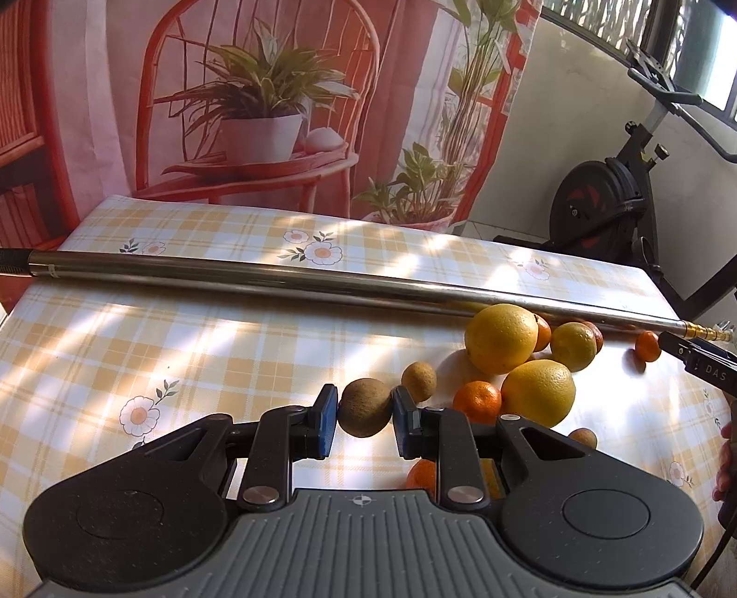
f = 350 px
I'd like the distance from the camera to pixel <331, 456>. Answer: 20.1 centimetres
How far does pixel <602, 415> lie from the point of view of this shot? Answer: 25.5 centimetres
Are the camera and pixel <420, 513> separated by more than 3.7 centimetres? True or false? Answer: true
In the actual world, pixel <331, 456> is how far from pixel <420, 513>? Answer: 16.2 centimetres
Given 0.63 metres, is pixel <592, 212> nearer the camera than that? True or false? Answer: false
